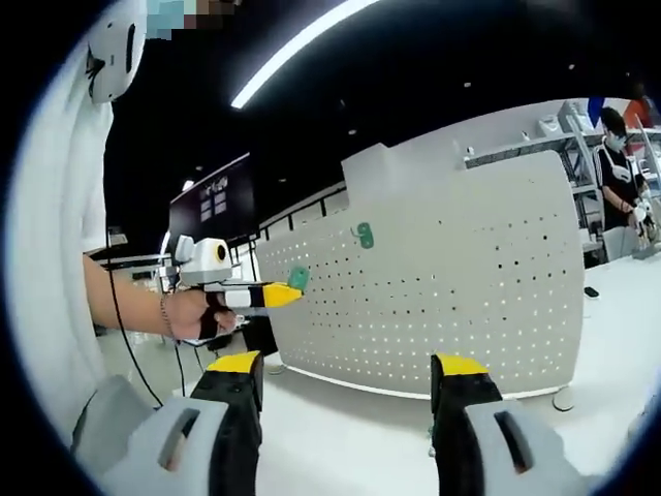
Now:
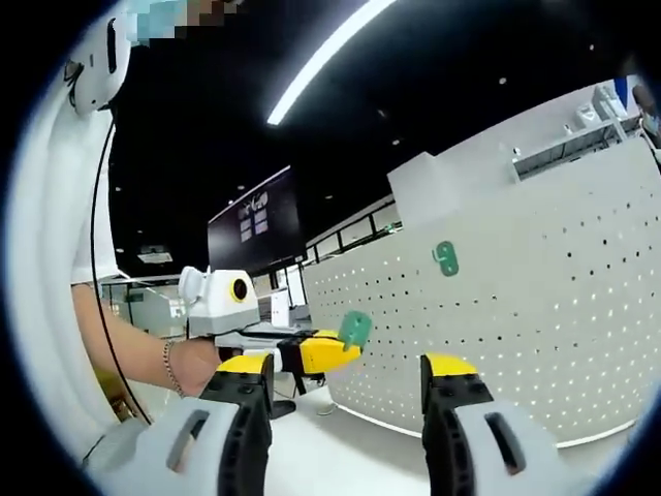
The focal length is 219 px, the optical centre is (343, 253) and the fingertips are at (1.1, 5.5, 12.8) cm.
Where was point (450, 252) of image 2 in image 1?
[368, 230]
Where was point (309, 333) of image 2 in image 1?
[264, 282]
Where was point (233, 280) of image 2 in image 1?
[217, 245]
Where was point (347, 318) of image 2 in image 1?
[293, 272]
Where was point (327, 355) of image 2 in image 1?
[280, 294]
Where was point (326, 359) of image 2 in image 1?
[279, 296]
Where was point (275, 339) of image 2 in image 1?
[245, 285]
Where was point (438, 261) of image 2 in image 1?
[358, 237]
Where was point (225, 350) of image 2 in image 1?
[211, 294]
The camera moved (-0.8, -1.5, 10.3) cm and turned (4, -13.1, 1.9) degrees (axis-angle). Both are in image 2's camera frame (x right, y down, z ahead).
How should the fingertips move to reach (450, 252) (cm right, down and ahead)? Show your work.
Match in image 1: (368, 230)
Lens distortion: too large to triangulate
Depth by eye: about 25.3 cm
Right of the camera: about 13.6 cm
Down from the camera: about -0.1 cm
From the fingertips = (right, down, depth) - fingertips = (13.6, -0.1, 25.3) - (1.1, 5.5, 12.8) = (12.5, -5.6, 12.5) cm
Between the fingers? no
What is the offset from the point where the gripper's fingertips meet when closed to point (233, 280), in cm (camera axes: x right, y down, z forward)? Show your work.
Match in image 1: (217, 245)
Lens distortion: too large to triangulate
Depth by eye: about 20.3 cm
Right of the camera: about -11.2 cm
Down from the camera: about 2.8 cm
From the fingertips = (right, down, depth) - fingertips = (-11.2, 2.8, 20.3) - (1.1, 5.5, 12.8) = (-12.3, -2.7, 7.5) cm
Between the fingers? no
